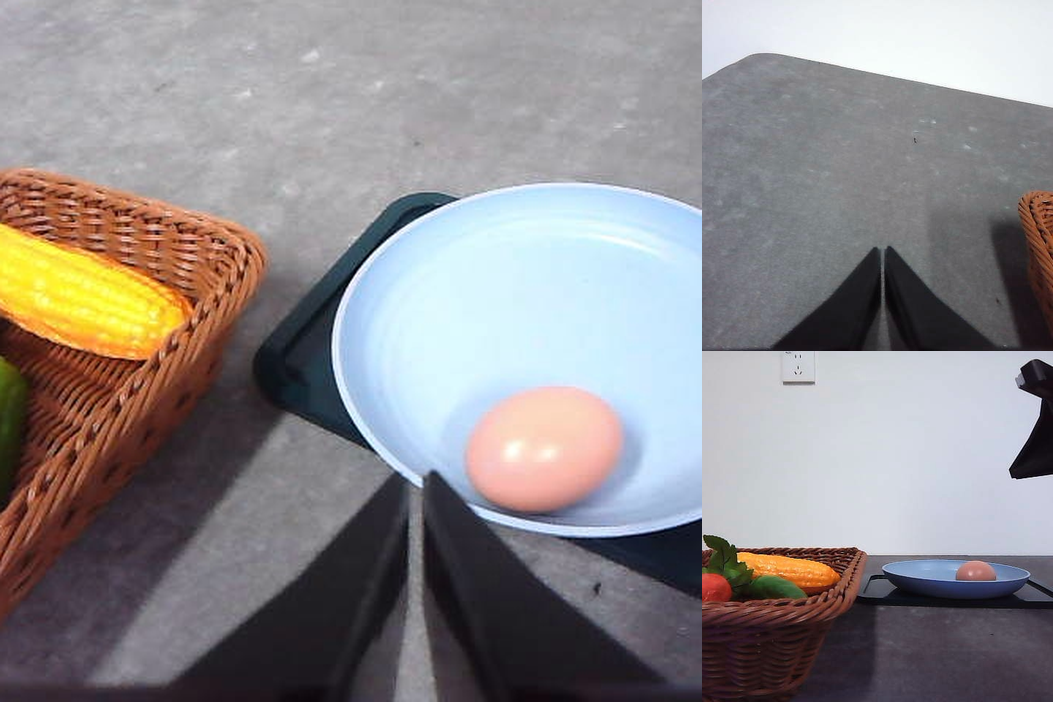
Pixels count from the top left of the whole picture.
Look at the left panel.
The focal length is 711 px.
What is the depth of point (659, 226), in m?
0.35
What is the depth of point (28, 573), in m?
0.26
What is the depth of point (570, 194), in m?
0.36
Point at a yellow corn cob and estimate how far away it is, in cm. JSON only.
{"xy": [59, 289], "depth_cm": 32.1}
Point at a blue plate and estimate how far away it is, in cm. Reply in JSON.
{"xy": [571, 292], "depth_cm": 34.3}
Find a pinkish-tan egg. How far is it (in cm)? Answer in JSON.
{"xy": [546, 450], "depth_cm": 24.5}
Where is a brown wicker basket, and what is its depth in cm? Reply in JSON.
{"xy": [193, 357], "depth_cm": 27.5}
